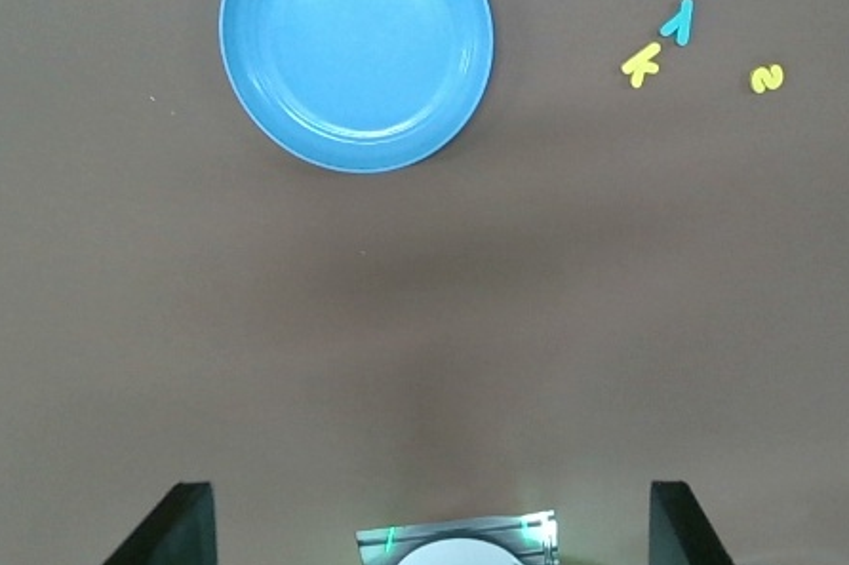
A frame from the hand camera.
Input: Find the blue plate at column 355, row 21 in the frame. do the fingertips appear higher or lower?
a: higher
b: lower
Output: b: lower
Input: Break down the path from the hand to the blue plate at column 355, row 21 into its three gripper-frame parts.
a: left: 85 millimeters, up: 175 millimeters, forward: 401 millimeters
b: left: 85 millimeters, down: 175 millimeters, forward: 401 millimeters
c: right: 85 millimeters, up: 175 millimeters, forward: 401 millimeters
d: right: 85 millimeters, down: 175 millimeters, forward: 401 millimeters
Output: a: left: 85 millimeters, up: 175 millimeters, forward: 401 millimeters
